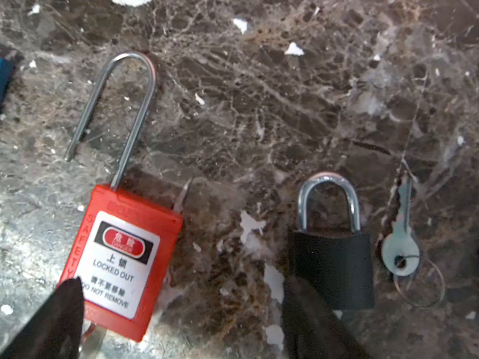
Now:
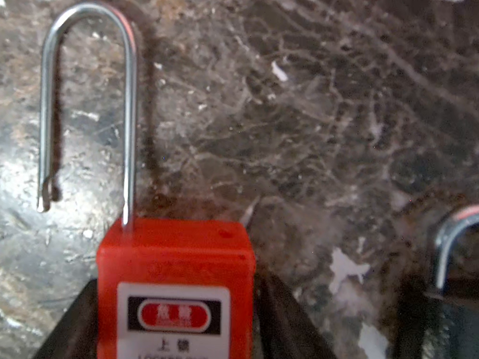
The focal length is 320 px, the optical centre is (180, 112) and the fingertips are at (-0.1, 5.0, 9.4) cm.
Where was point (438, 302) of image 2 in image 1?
[301, 234]
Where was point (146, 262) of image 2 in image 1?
[118, 205]
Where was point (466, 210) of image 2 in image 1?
[315, 175]
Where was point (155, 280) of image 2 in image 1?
[119, 217]
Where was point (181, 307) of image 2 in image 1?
[129, 239]
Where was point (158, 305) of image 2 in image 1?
[117, 232]
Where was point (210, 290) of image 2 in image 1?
[149, 234]
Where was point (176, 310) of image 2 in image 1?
[126, 239]
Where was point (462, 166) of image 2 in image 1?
[316, 152]
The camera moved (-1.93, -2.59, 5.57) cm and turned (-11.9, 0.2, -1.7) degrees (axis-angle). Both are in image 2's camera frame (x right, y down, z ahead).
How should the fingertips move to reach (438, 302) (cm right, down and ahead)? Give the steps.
In image 1: (301, 234)
Lens distortion: small
Corrected for the turn = (301, 234) rotated by (11.9, -0.2, 1.7) degrees = (291, 166)
Disparity in x = 291 - 438 = -147 px
Pixels from centre = 291 - 180 = 111 px
Depth = (focal length × move right - pixels from centre × move ahead) / disparity = (320 × (-1.93) - 111 × 5.57) / (-147) = (-617.6 - 618.27) / (-147) = -1235.87 / (-147) = 8.4 cm
Right of the camera ≈ 6.8 cm
Down from the camera ≈ 4.7 cm
From the fingertips = (right, down, depth) - fingertips = (6.8, 4.7, 8.4) - (-0.1, 5.0, 9.4) = (6.9, -0.3, -1.0) cm
Between the fingers? no
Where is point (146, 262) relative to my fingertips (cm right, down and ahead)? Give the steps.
In image 1: (118, 205)
Lens distortion: small
Corrected for the turn = (118, 205) rotated by (11.9, -0.2, 1.7) degrees = (117, 134)
Disparity in y = 134 - 262 = -128 px
Pixels from centre = 134 - 112 = 22 px
Depth = (focal length × move down - pixels from centre × move ahead) / disparity = (320 × (-2.59) - 22 × 5.57) / (-128) = (-828.8 - 122.54) / (-128) = -951.34 / (-128) = 7.4 cm
Right of the camera ≈ -0.8 cm
Down from the camera ≈ 3.3 cm
From the fingertips = (right, down, depth) - fingertips = (-0.8, 3.3, 7.4) - (-0.1, 5.0, 9.4) = (-0.7, -1.7, -2.0) cm
Between the fingers? no
